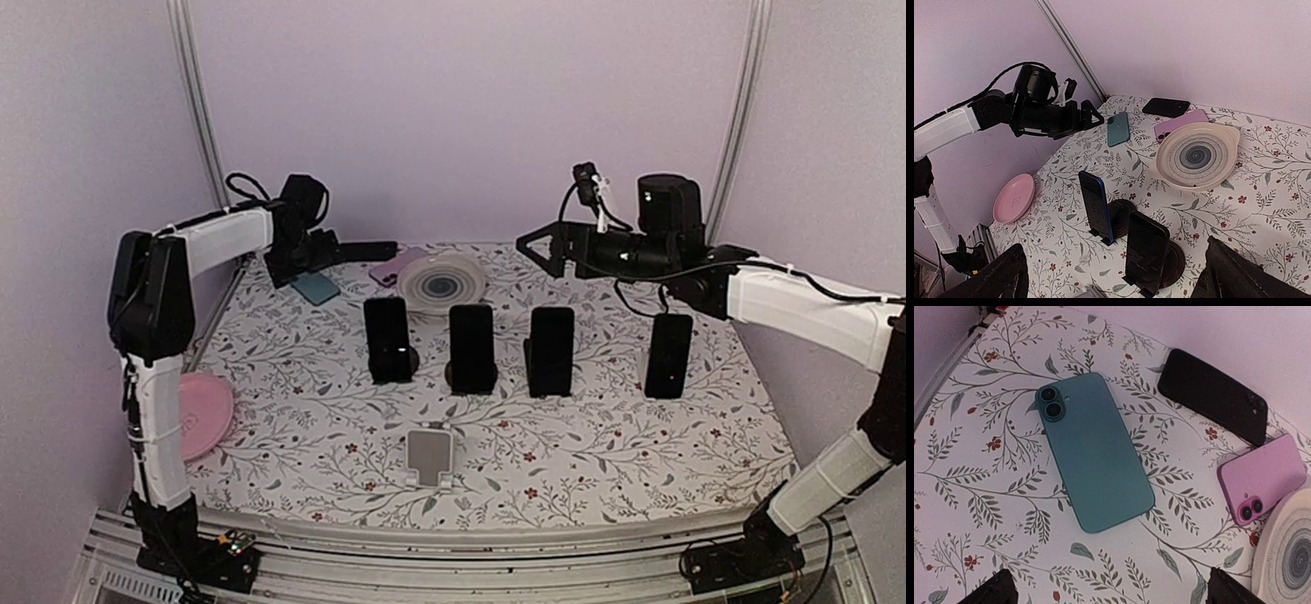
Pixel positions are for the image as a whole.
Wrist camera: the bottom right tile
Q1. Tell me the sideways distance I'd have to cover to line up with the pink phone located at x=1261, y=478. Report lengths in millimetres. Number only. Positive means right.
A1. 169

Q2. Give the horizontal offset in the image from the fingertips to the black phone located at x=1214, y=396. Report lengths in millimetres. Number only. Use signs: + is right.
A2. 116

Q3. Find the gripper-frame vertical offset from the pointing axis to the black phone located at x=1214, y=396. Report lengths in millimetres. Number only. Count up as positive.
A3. 57

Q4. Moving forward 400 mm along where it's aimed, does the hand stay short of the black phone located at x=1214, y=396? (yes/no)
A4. No.

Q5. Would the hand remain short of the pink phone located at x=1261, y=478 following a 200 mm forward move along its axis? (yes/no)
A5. No.

